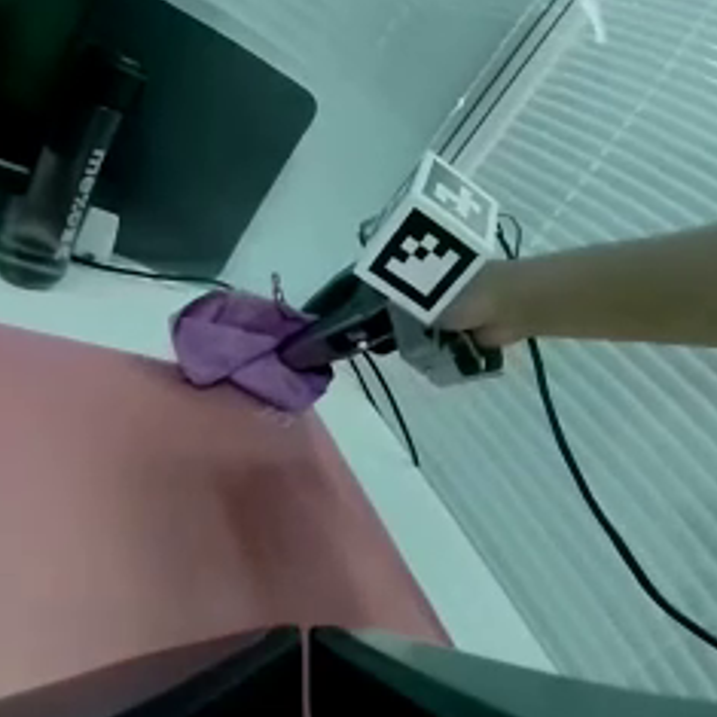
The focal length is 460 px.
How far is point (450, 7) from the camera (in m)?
0.435
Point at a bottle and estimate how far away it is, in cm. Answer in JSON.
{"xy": [41, 227], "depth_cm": 32.3}
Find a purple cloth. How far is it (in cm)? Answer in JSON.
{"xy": [224, 334], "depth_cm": 38.6}
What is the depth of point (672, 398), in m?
0.373
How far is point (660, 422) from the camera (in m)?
0.379
